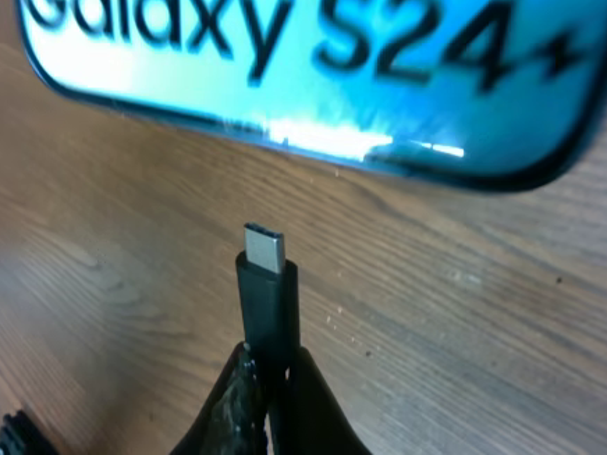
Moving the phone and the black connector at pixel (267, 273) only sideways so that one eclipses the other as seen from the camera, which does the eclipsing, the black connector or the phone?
the phone
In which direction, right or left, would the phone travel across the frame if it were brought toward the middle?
left
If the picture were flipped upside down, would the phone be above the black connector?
no
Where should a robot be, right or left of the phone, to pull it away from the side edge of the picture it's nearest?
left
